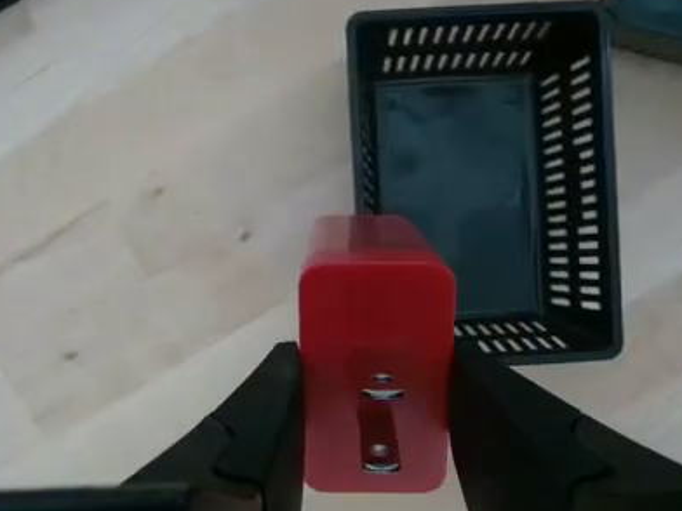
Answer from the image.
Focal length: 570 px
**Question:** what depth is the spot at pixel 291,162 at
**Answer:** 29.4 cm or so.

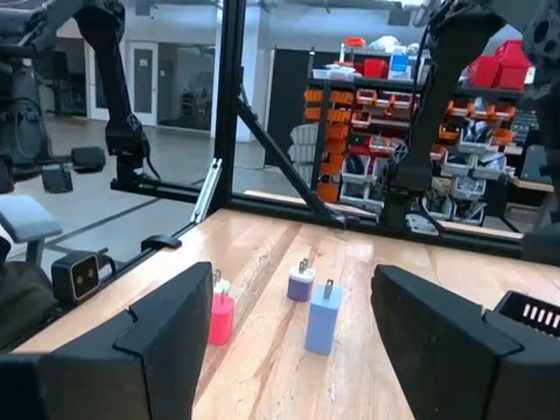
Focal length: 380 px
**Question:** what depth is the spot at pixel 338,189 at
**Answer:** 246.4 cm or so.

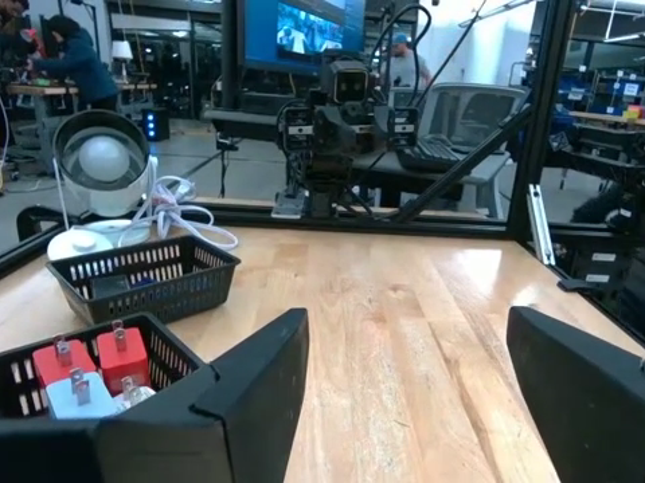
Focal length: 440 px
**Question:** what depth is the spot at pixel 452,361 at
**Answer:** 40.7 cm or so.

